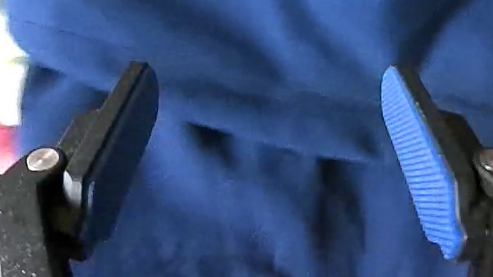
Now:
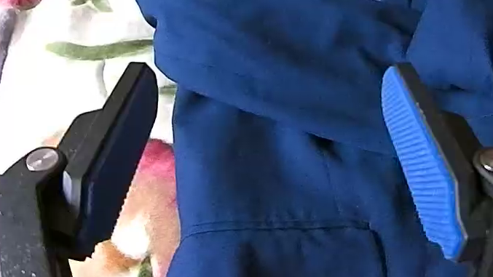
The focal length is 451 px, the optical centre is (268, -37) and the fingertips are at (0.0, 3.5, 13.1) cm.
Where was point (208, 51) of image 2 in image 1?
[54, 8]
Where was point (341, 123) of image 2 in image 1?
[235, 105]
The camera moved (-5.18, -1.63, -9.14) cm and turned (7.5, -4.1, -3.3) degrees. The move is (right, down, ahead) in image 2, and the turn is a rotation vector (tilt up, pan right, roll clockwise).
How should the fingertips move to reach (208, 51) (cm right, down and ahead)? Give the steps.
In image 1: (54, 8)
Lens distortion: too large to triangulate
Estimated depth ≈ 29.6 cm
Right of the camera = (x − centre x) × depth ÷ focal length = (208 − 268) × 29.6 ÷ 451 = -3.9 cm
Down from the camera = (y − centre y) × depth ÷ focal length = (51 − (-37)) × 29.6 ÷ 451 = 5.8 cm
From the fingertips = (right, down, depth) − fingertips = (-3.9, 5.8, 29.6) − (0.0, 3.5, 13.1) = (-3.9, 2.3, 16.5) cm
Would the fingertips close on that exact spot? no
